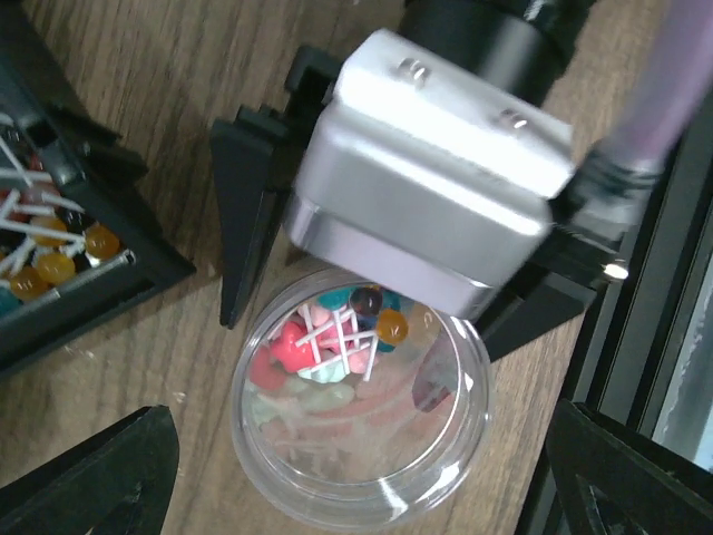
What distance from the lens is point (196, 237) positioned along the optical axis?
0.21m

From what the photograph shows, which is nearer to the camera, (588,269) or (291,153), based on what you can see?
(588,269)

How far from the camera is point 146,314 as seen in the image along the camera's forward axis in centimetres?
21.3

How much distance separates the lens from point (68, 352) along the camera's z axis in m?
0.21

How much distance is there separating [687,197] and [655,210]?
0.066 feet

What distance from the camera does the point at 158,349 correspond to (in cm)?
21.5

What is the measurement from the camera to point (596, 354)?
0.813ft

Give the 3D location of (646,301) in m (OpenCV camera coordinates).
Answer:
(0.164, 0.017, 0.248)

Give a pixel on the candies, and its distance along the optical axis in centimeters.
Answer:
(332, 334), 18.2 centimeters

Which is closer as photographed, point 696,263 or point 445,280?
point 445,280

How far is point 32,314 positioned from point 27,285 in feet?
0.11

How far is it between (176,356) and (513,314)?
16.3cm

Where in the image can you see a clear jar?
[251, 446]

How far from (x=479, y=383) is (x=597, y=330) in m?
0.13

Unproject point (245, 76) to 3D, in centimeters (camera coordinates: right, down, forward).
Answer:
(-5.6, -9.4, 20.9)

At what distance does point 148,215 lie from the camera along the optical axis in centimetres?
19.7

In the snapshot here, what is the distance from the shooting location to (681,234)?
24.7 centimetres

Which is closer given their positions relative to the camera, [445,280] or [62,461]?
[62,461]

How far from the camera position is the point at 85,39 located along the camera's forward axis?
198 mm
